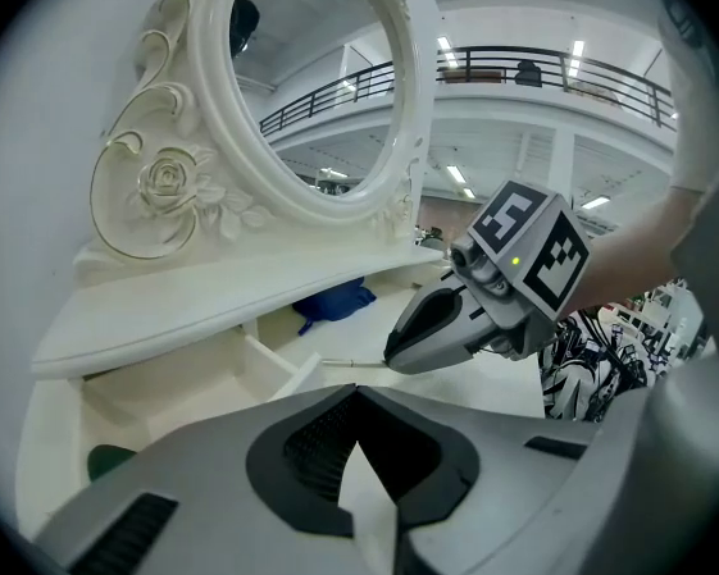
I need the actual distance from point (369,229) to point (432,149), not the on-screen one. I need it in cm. 390.0
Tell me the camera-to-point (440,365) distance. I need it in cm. 15.4
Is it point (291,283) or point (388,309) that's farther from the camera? point (388,309)
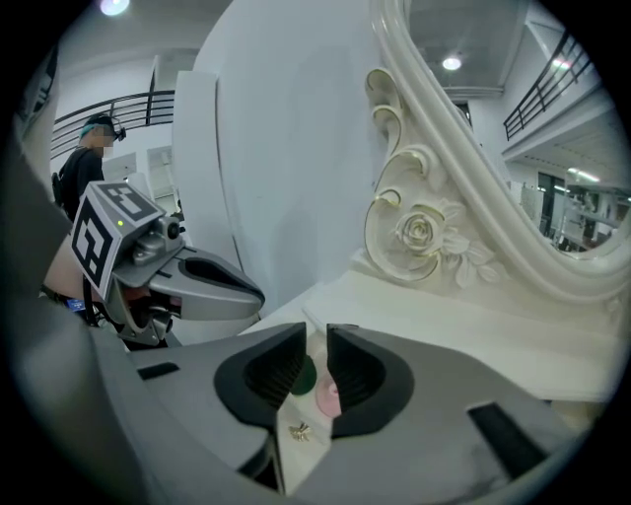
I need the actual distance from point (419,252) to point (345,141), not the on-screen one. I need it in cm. 23.1
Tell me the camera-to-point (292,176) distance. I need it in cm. 36.3
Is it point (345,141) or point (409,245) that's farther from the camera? point (345,141)
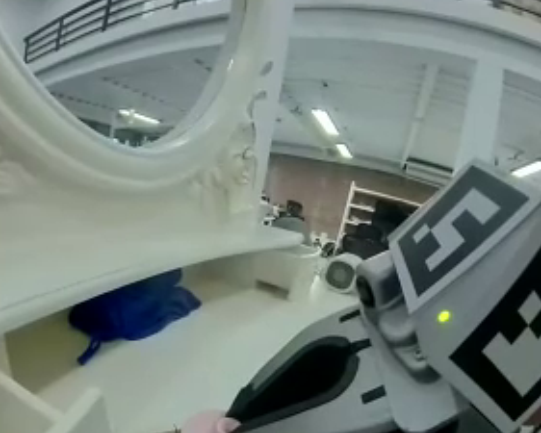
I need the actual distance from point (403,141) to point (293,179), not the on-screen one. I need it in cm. 202.1
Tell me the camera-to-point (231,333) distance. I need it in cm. 30.7
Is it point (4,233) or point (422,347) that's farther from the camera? point (4,233)
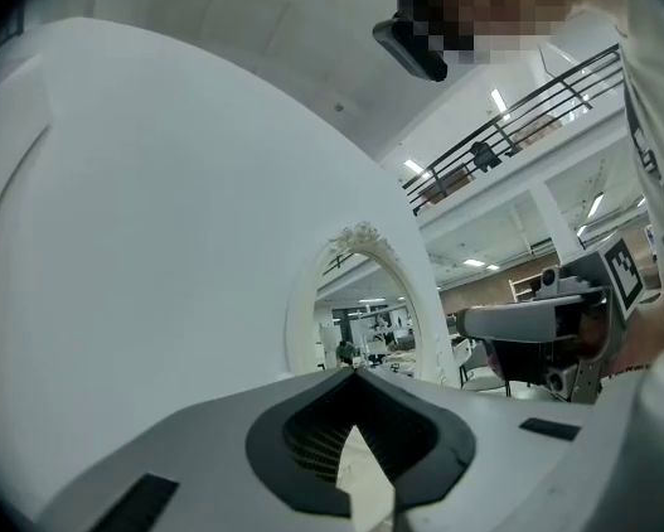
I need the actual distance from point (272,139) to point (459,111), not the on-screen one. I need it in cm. 428.2
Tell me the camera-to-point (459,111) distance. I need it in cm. 269.2
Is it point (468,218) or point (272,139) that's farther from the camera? point (468,218)
